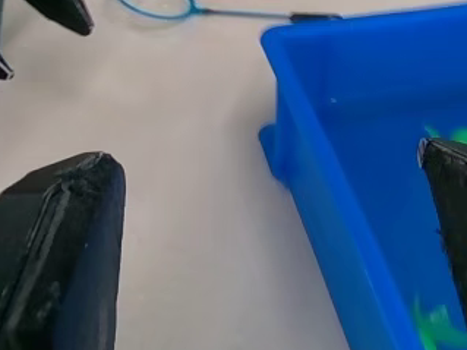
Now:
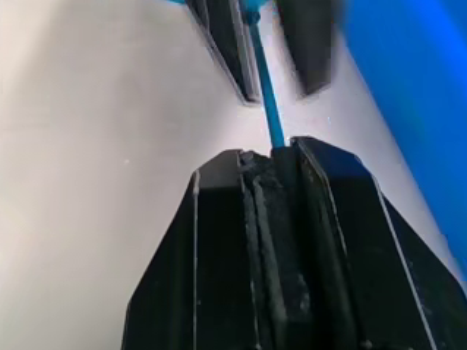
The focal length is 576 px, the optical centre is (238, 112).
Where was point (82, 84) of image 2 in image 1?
hidden
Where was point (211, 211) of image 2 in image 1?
on the gripper
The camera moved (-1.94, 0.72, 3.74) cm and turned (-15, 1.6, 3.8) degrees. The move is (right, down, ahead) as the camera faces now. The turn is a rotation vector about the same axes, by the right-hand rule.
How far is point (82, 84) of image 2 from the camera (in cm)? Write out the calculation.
In image 1: hidden, so can't triangulate
Depth ≈ 25.9 cm
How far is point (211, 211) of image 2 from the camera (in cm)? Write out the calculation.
In image 1: it moves with the camera, so can't triangulate
Depth ≈ 7.0 cm
